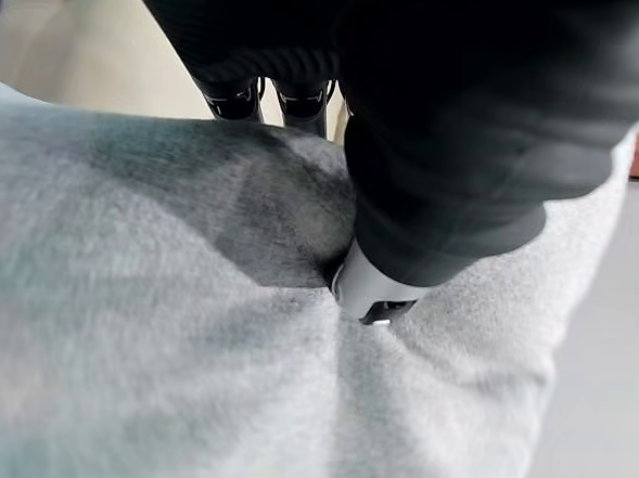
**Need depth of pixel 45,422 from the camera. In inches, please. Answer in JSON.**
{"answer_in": 3.3}

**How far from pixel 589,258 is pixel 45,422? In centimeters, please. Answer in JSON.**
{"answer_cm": 18.7}

